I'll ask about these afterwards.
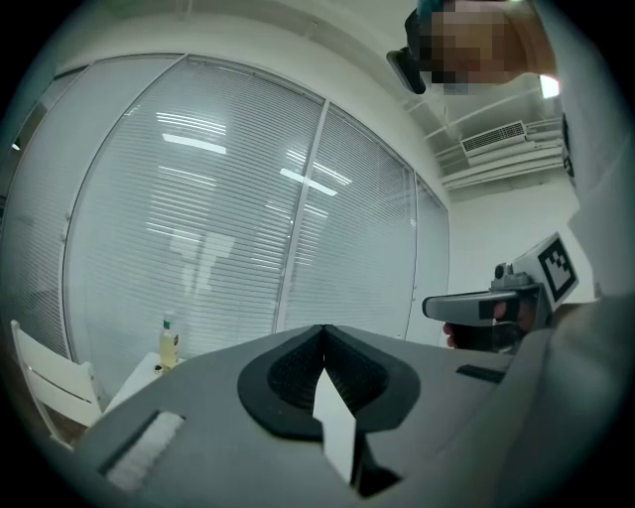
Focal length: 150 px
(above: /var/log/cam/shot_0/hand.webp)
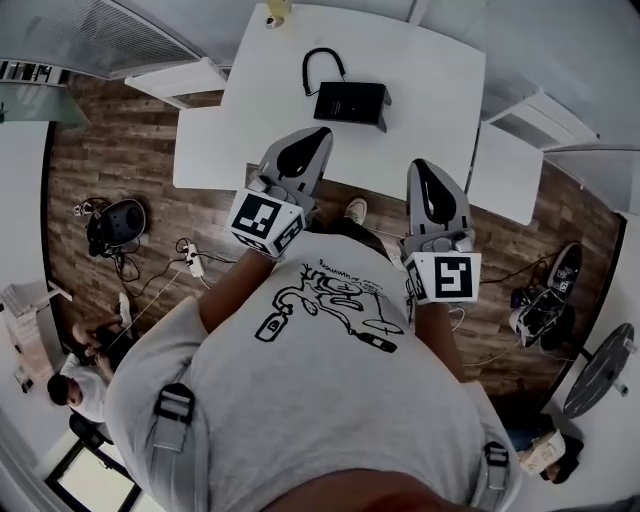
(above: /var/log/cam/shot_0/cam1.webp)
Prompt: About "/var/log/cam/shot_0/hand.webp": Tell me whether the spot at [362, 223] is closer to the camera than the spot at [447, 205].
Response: Yes.

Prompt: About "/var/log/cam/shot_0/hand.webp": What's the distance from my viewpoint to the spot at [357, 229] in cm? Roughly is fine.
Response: 87

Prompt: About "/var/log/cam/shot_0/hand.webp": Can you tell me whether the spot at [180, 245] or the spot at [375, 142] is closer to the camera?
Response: spot at [180, 245]

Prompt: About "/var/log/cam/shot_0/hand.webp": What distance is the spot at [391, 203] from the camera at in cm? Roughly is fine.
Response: 105

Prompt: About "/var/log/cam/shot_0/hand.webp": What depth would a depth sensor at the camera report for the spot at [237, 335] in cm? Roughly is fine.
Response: 54

